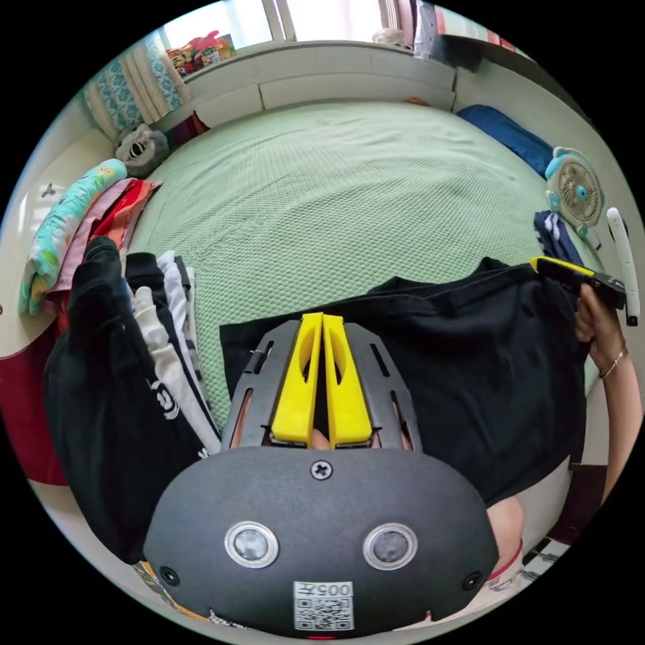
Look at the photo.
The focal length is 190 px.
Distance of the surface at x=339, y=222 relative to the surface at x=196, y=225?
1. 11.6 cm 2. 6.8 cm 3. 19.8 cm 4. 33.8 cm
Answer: 4
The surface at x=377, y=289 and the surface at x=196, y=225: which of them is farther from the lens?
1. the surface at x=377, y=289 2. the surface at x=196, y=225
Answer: 2
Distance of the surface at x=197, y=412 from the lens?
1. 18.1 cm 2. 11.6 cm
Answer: 1
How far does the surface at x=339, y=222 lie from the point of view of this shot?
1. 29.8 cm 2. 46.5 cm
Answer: 1
